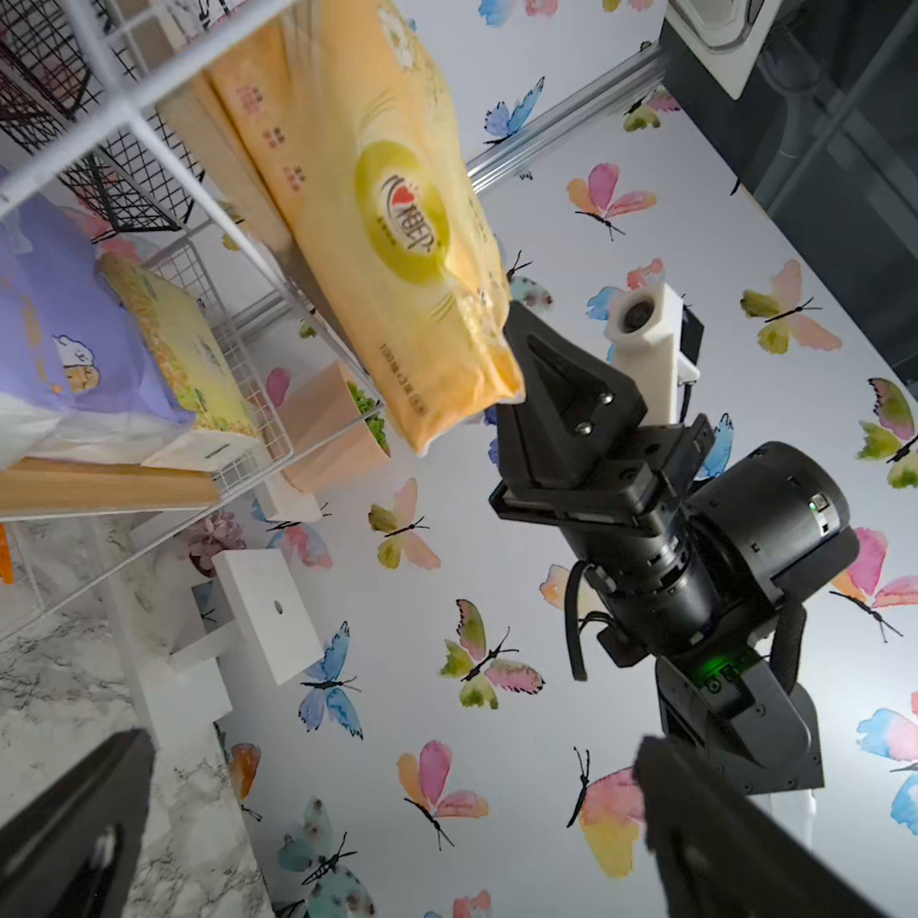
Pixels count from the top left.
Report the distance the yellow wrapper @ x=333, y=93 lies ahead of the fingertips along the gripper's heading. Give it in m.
Something like 0.103 metres.

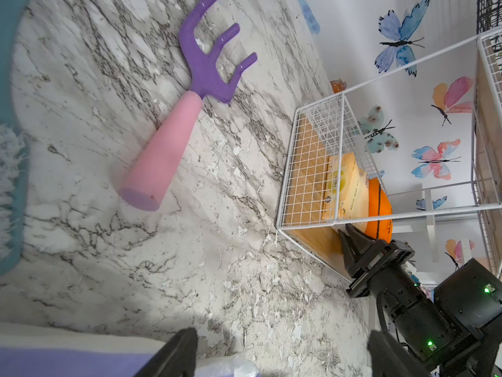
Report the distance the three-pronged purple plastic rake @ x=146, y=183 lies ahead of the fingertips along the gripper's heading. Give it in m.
Something like 0.084 metres.

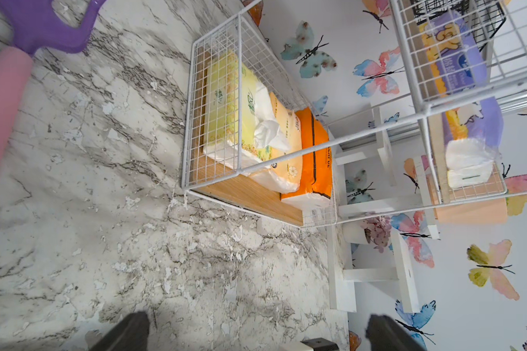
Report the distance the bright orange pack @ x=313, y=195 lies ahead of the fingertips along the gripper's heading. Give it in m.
Something like 0.314 metres.

